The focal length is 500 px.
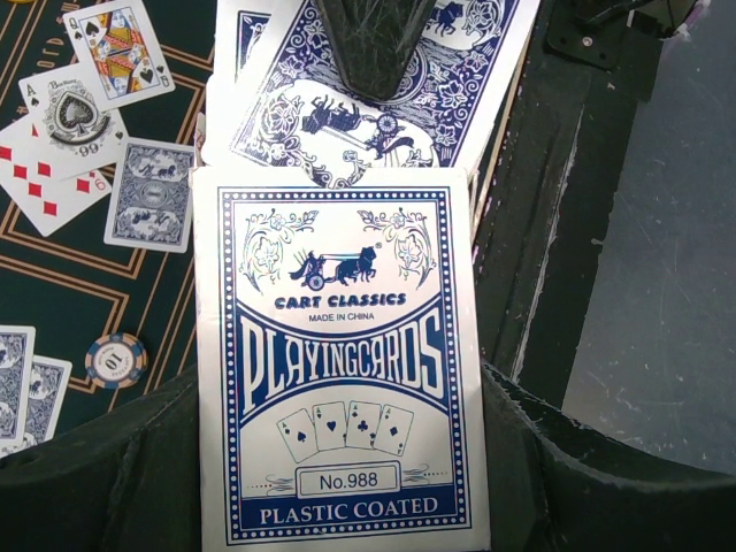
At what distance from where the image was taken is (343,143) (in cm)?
11.8

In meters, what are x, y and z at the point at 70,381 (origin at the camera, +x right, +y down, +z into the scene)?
(-0.224, 0.080, 0.373)

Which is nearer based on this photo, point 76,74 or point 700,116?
point 76,74

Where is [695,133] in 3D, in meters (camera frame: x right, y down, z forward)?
(0.309, -0.134, 0.459)

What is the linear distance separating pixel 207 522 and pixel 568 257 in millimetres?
395

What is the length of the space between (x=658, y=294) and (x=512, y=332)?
5.61 inches

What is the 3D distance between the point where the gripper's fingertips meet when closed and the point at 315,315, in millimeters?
41

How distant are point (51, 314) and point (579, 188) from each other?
448 mm

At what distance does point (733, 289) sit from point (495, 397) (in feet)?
1.515

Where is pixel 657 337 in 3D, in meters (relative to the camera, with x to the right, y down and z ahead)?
(0.257, 0.055, 0.432)

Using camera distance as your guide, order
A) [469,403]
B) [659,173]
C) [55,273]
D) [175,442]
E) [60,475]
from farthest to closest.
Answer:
[659,173], [55,273], [469,403], [175,442], [60,475]

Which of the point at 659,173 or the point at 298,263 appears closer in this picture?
the point at 298,263

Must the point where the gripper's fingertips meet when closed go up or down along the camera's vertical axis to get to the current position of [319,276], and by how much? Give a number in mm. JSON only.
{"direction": "up", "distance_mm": 25}

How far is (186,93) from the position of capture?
1.337 feet

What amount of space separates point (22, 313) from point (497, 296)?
1.232ft

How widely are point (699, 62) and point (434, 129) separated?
0.491m

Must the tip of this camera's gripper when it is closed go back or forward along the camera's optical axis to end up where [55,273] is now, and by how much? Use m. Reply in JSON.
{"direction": "forward", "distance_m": 0.232}

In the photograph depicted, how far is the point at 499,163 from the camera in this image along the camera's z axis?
0.436m

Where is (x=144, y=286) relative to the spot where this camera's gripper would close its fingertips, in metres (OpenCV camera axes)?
(-0.169, -0.017, 0.239)

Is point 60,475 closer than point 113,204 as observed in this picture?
Yes

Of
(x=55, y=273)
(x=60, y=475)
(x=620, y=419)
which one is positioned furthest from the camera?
(x=620, y=419)

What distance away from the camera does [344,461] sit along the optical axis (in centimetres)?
10.7

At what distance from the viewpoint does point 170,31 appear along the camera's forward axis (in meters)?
0.411

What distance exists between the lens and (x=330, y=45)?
0.388 ft

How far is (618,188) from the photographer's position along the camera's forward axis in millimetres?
443

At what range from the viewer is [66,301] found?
14.91 inches

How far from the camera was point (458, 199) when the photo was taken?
0.118m
